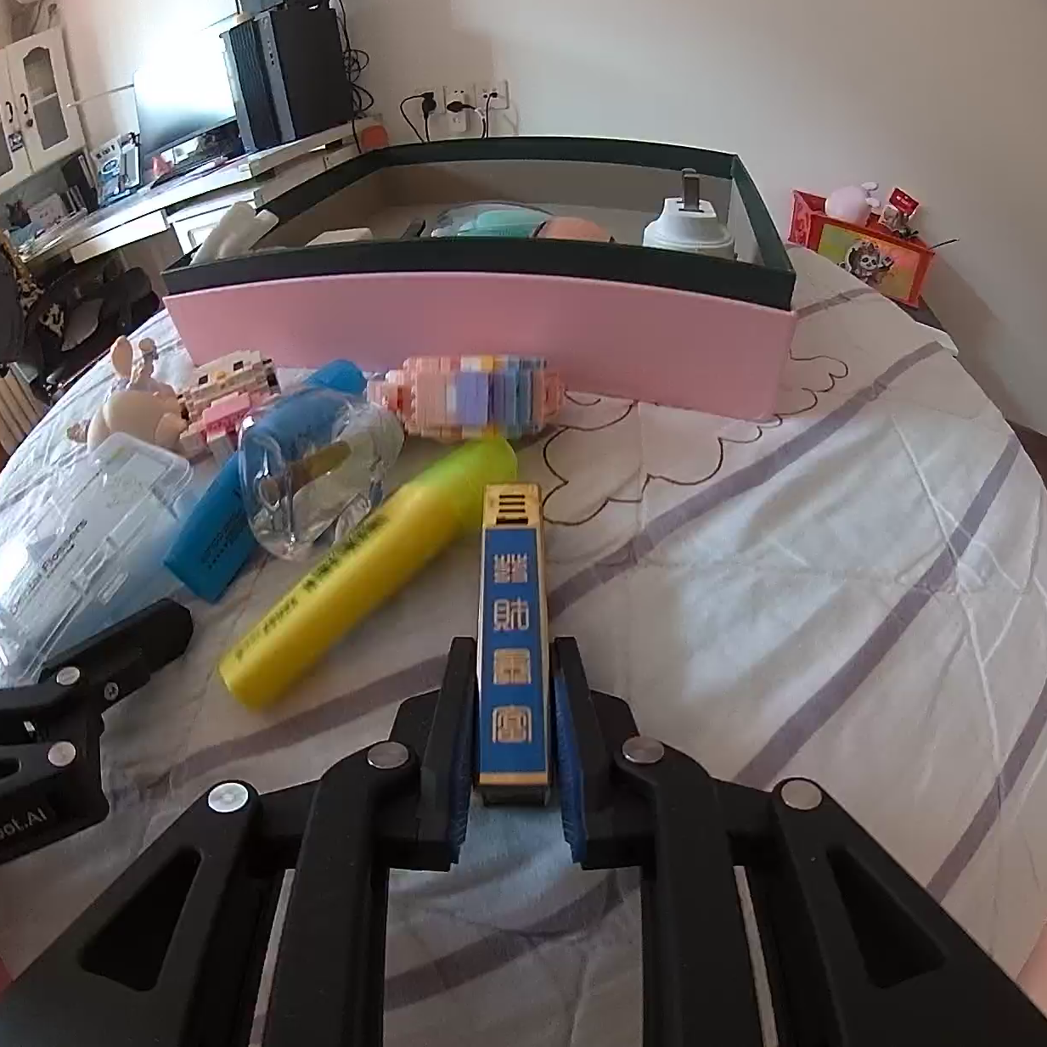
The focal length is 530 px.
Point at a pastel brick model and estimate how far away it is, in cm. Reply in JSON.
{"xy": [473, 398], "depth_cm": 14.0}
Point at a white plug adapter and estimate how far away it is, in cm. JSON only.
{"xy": [689, 224], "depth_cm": 16.6}
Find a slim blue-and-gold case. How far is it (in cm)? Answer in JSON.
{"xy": [513, 623], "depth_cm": 10.7}
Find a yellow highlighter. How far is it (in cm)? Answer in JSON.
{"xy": [375, 572], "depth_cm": 12.3}
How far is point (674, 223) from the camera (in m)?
0.17
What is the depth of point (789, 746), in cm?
9.9
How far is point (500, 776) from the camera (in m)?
0.09
